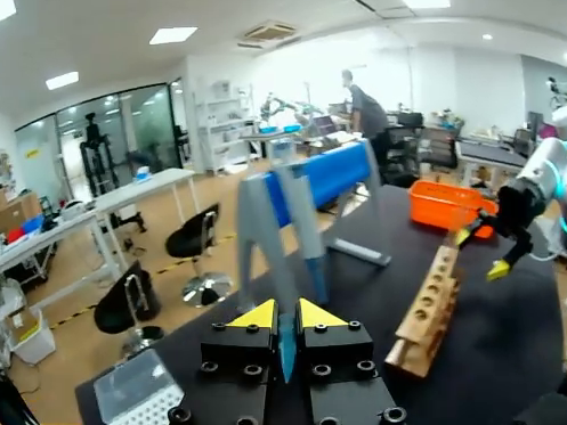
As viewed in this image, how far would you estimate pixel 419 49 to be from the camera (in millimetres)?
3646

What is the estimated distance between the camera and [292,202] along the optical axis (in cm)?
28.4

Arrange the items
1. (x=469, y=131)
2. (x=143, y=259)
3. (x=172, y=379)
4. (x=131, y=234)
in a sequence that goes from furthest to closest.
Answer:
(x=469, y=131)
(x=131, y=234)
(x=143, y=259)
(x=172, y=379)

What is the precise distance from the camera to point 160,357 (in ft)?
1.07

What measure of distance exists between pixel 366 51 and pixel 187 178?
520.6 centimetres

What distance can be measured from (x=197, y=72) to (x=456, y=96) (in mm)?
5250

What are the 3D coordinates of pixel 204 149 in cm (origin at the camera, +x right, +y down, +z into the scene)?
(-159.3, -126.7, 461.8)

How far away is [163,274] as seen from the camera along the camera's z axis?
183.5 centimetres

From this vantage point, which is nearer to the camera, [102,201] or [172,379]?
[172,379]

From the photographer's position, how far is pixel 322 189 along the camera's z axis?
0.35m

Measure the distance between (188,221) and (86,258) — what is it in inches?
82.68

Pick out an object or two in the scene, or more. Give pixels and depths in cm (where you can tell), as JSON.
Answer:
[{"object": "tip box", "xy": [143, 409]}, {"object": "orange bin", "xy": [445, 204], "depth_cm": 56.6}, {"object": "wooden rack", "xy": [429, 309], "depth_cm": 27.7}]

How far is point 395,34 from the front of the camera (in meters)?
3.24

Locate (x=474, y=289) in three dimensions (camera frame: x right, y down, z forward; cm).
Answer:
(39.8, 16.3, 37.2)

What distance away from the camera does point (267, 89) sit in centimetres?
552.1

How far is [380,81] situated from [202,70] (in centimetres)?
387.7

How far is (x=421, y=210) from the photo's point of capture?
24.83 inches

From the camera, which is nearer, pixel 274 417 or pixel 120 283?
pixel 274 417
